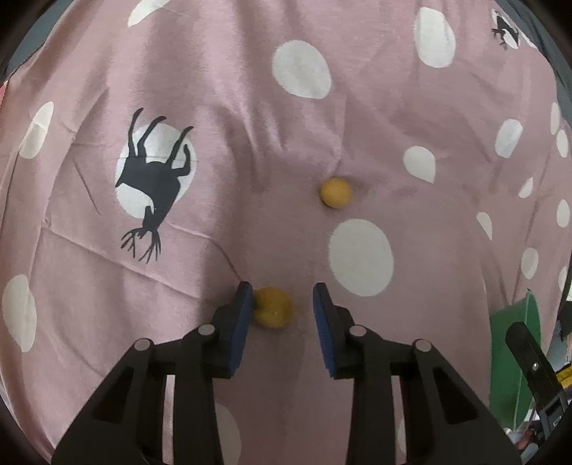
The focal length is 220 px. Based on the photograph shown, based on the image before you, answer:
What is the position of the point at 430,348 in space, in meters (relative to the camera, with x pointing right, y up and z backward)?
(0.054, -0.043, -0.061)

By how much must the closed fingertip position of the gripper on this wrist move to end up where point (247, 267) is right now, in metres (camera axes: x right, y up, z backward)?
(-0.025, 0.013, -0.013)

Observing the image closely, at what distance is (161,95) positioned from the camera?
0.402 feet

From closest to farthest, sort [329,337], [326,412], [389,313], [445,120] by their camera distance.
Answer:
[329,337] < [326,412] < [389,313] < [445,120]

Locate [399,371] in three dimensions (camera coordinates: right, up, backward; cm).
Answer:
(4.3, -5.2, -6.3)

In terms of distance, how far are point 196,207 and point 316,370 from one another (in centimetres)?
13.2

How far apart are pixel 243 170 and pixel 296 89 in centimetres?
9.4

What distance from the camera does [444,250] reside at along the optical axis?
200 mm

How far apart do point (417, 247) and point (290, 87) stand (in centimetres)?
19.9

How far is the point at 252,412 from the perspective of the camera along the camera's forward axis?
0.098 metres

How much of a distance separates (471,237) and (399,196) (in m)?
0.115

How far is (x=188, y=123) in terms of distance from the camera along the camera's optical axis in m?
0.139

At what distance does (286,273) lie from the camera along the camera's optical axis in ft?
0.498

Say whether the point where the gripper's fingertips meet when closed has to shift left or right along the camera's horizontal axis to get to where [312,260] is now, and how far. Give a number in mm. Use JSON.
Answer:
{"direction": "right", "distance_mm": 20}

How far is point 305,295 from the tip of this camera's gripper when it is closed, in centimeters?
2.4

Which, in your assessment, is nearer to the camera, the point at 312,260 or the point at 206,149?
the point at 206,149

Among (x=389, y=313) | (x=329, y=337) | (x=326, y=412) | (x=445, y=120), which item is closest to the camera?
(x=329, y=337)

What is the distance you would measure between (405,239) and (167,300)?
213mm

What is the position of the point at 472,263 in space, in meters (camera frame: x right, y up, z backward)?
(0.212, -0.034, -0.182)

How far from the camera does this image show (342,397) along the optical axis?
0.398 feet

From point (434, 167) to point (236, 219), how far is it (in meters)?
0.282

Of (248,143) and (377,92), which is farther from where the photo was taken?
(377,92)

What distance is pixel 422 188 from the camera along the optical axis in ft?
0.672

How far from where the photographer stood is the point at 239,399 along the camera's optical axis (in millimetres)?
98

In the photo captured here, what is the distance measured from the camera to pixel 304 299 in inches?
5.80

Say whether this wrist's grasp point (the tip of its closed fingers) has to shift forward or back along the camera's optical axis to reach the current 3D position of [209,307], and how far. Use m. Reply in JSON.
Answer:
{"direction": "back", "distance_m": 0.027}
